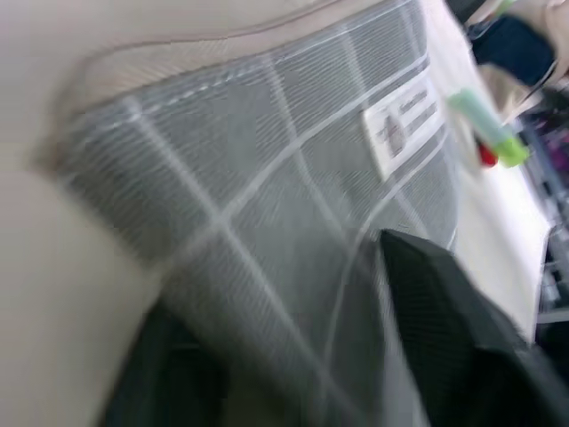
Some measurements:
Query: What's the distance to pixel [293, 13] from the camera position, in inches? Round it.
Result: 4 inches.
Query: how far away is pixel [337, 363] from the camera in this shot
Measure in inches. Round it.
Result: 3 inches.
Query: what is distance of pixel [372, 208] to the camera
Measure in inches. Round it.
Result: 4 inches.
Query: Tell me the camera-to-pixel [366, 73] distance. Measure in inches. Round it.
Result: 4 inches.
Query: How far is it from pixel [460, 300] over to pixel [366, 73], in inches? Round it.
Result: 3 inches.
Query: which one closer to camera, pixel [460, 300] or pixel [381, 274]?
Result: Pixel [460, 300].
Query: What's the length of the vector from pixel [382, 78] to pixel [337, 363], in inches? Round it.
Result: 4 inches.
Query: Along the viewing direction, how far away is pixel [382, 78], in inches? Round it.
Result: 5 inches.
